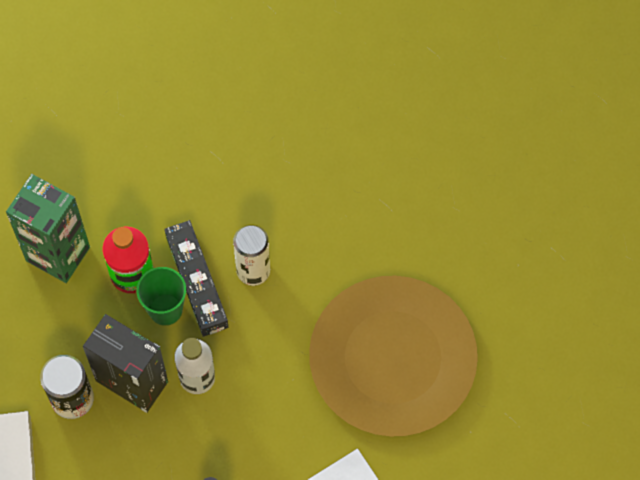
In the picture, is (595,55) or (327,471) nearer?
(327,471)

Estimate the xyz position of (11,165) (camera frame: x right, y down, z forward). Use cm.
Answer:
(-49.6, -12.0, 297.7)

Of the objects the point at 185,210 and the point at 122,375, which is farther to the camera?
the point at 185,210

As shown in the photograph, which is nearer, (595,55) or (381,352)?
(381,352)

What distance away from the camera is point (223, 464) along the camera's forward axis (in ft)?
9.189

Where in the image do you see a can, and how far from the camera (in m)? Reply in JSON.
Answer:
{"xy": [67, 386], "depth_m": 2.717}

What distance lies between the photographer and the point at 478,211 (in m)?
2.952

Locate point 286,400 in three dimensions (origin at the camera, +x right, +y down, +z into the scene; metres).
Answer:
(-0.051, 0.246, 2.838)

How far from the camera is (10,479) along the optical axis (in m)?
2.757

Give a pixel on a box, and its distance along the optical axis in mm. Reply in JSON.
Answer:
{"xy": [196, 278], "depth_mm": 2868}

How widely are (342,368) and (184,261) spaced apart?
297 mm

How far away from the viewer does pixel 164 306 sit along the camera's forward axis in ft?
9.473

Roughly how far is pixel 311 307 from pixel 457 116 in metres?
0.406

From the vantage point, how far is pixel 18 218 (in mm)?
2719

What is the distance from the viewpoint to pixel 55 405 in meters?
2.769

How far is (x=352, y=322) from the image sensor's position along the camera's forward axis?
9.438 feet

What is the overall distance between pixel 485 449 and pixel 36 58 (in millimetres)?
976

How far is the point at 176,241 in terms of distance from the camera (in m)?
2.890

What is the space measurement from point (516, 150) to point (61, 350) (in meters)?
0.794
